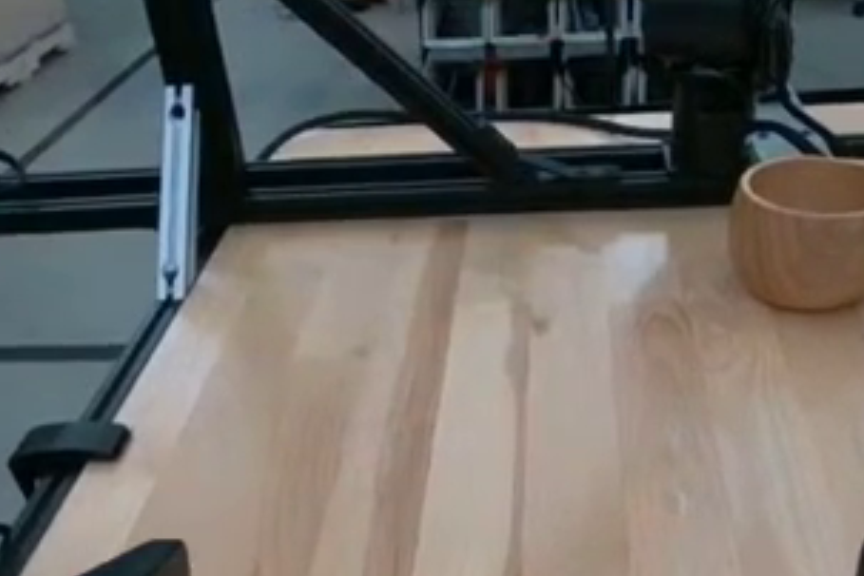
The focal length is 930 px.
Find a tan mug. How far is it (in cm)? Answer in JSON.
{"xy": [836, 218], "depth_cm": 49.5}
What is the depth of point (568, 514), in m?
0.424
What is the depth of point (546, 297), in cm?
57.6
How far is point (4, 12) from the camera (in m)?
3.662
